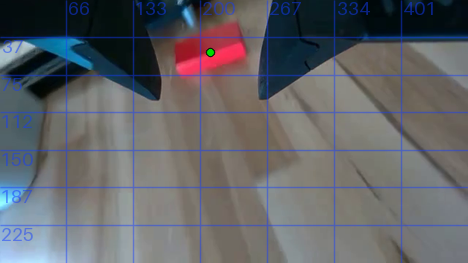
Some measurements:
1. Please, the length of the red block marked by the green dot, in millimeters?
About 61 millimeters.
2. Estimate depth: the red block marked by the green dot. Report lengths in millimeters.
About 196 millimeters.
